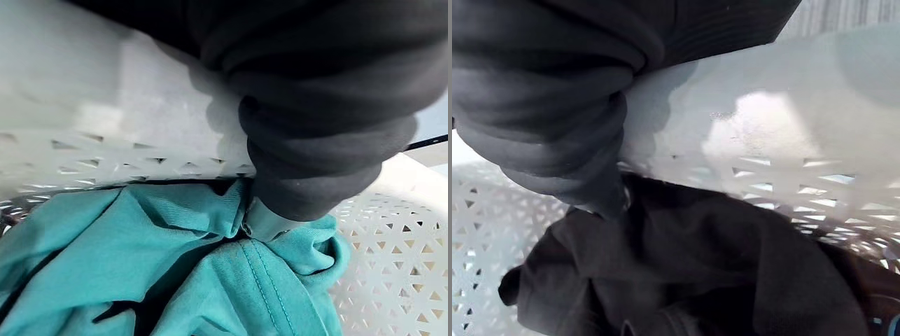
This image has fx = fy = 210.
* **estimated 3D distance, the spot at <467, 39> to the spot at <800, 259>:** 127 millimeters.
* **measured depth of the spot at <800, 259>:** 98 millimeters.
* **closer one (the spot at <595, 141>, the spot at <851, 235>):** The spot at <595, 141>.
